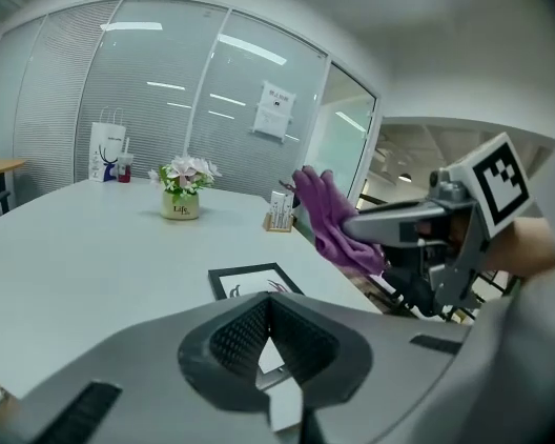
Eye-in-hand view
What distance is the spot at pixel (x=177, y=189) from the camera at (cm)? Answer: about 39 cm
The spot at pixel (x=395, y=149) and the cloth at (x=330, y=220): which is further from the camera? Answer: the spot at pixel (x=395, y=149)
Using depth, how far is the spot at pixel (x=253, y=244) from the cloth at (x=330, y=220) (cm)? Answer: about 30 cm
